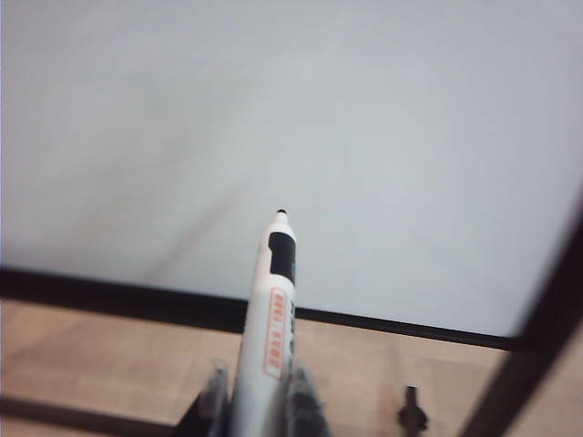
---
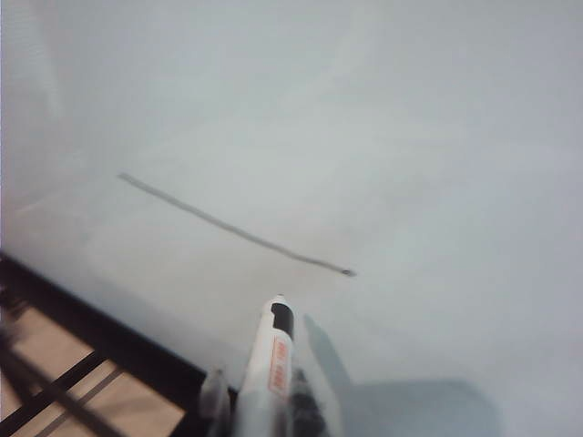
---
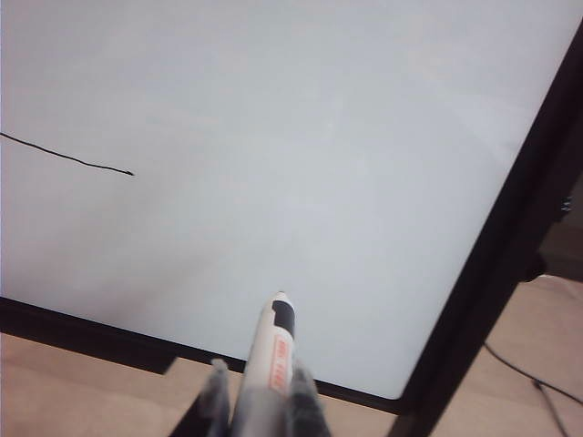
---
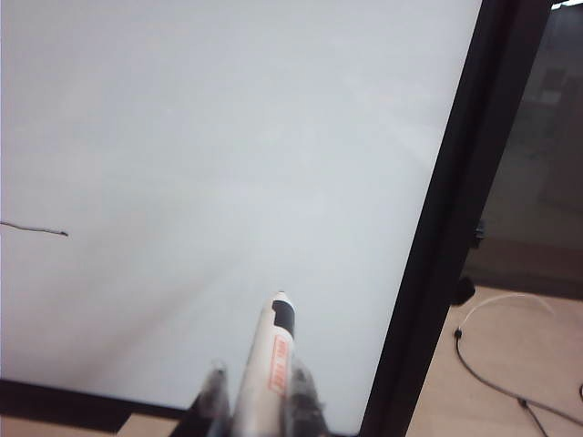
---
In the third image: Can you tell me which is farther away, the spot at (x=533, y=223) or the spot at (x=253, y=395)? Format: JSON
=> {"value": "spot at (x=533, y=223)"}
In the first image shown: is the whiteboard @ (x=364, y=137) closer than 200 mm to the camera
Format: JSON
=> {"value": false}
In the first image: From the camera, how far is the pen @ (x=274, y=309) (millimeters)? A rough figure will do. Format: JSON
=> {"value_mm": 122}
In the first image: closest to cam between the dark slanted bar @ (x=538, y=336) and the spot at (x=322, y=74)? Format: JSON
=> {"value": "spot at (x=322, y=74)"}
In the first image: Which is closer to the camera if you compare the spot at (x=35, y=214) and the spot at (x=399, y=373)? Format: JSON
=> {"value": "spot at (x=35, y=214)"}
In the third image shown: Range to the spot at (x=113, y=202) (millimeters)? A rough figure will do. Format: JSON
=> {"value_mm": 338}
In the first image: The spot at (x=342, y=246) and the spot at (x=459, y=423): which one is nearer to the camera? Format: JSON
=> {"value": "spot at (x=342, y=246)"}
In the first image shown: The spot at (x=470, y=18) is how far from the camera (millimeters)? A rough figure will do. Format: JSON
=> {"value_mm": 209}
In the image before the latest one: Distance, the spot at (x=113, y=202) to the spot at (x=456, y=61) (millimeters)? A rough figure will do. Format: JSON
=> {"value_mm": 274}
